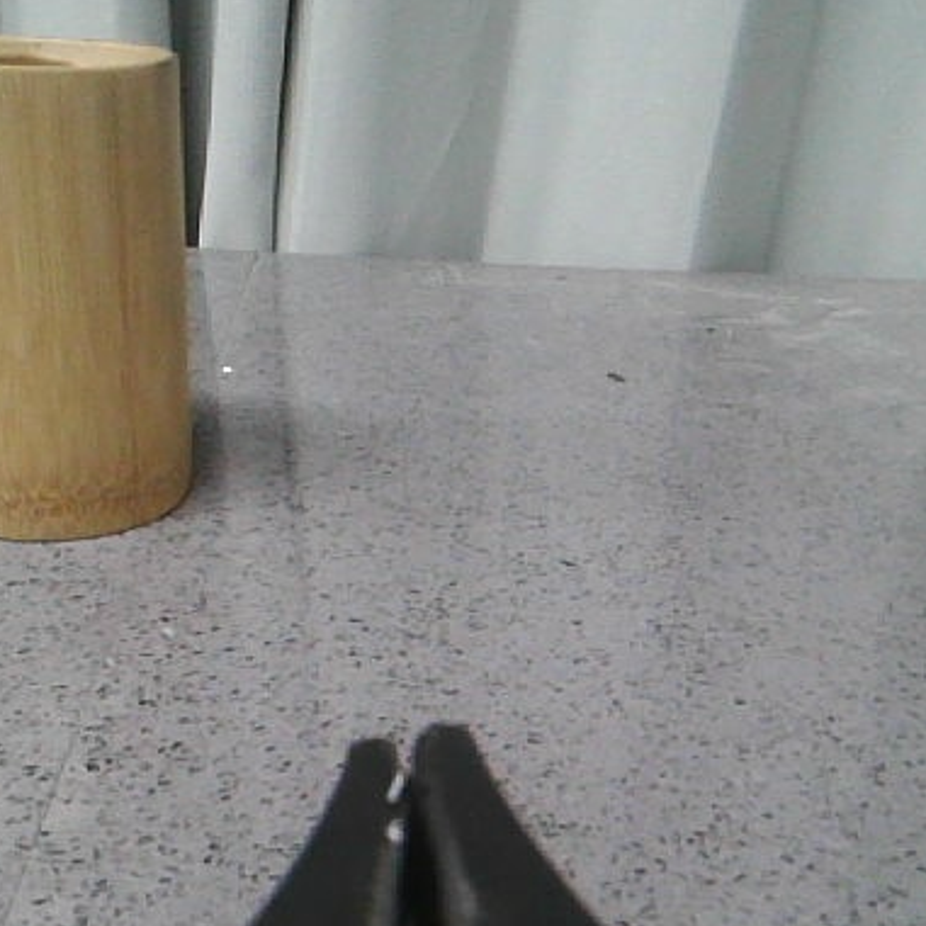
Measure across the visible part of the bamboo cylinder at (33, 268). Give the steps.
Real size ≈ 14.5 cm
Endpoints: (24, 40), (45, 537)
Size in the image = √((45 − 24)² + (537 − 40)²) = 497 px
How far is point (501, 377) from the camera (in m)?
0.496
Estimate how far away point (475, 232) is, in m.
0.711
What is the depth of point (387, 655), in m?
0.297
